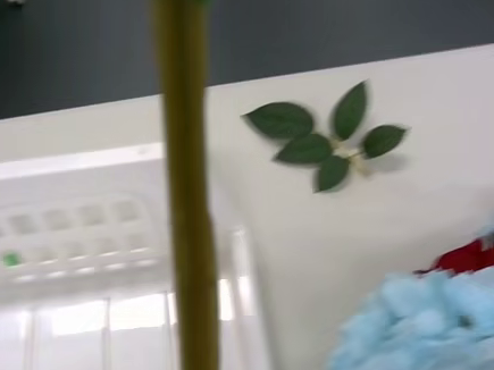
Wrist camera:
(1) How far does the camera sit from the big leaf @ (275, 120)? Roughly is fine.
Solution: 45 centimetres
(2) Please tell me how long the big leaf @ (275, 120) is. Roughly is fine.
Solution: 6 centimetres
